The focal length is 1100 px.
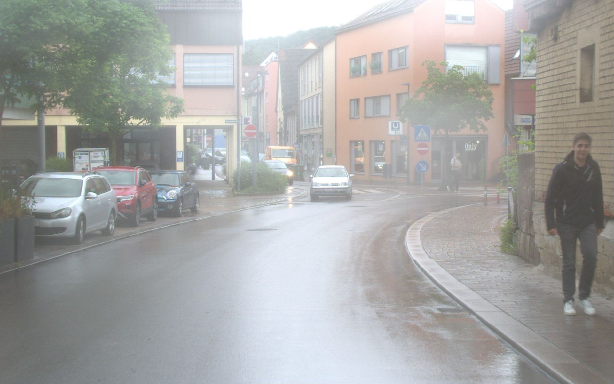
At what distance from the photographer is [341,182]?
46251 mm

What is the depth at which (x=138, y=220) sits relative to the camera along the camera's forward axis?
2861 cm

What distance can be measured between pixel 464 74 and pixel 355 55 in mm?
24482

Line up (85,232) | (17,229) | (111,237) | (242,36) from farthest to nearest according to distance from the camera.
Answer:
1. (242,36)
2. (111,237)
3. (85,232)
4. (17,229)

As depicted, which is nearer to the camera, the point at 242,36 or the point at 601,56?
the point at 601,56

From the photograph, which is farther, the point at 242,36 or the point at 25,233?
the point at 242,36

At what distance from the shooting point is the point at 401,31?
69.0 meters

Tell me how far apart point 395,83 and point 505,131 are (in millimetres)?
7705

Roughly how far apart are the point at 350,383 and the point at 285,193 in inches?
1657

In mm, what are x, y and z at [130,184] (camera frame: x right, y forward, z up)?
(-4612, 29053, 108)

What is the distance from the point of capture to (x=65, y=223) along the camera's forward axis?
72.5 feet

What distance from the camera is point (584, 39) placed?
13.6 metres

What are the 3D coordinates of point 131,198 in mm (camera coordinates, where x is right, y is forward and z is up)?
(-4487, 28308, -259)

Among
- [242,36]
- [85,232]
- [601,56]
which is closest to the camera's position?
[601,56]

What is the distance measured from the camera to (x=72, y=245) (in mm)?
22483

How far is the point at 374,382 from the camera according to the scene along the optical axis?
26.2 ft

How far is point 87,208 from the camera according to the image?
74.3ft

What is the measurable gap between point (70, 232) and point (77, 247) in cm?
43

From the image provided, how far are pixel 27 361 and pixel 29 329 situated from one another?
205cm

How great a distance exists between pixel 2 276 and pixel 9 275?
0.32 metres

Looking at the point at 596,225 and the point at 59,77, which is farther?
the point at 59,77

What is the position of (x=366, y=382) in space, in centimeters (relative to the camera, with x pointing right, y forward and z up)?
(45, 796, -141)

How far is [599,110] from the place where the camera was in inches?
507
